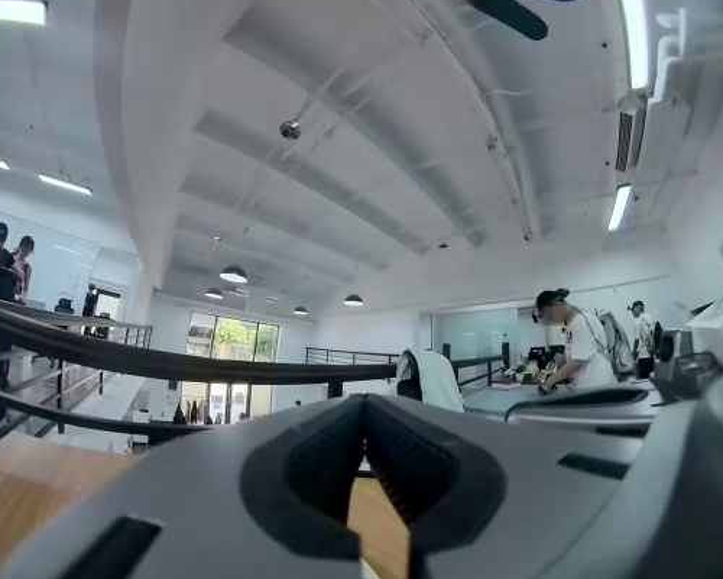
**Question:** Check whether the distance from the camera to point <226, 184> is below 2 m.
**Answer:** no

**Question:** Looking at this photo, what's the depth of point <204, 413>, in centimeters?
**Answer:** 474.5 cm

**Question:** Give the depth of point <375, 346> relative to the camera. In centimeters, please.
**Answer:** 545.4 cm

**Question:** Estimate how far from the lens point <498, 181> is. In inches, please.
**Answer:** 105.4 in

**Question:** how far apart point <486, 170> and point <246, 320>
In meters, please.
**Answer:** 6.273 m

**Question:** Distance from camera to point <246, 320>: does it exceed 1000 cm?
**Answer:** no

